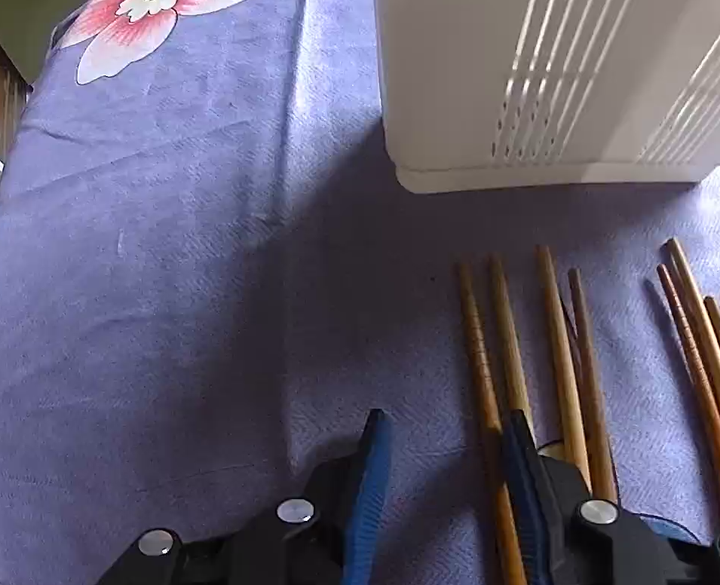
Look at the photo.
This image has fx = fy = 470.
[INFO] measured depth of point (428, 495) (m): 0.123
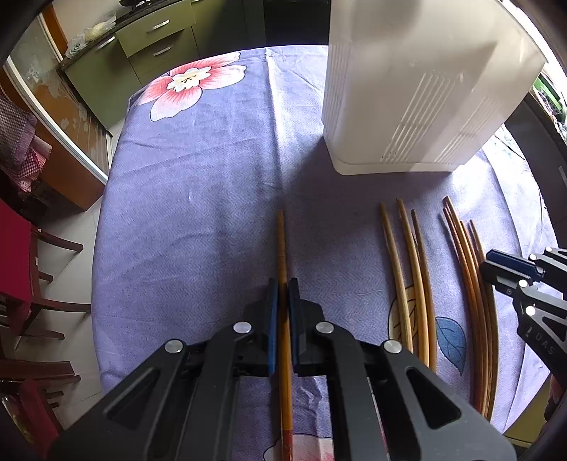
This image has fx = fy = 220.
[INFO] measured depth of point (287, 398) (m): 0.104
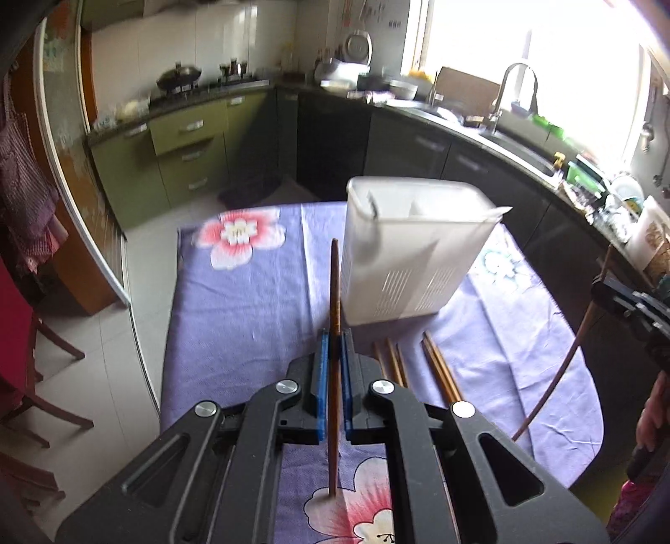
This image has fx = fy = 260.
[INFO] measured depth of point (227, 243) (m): 0.387
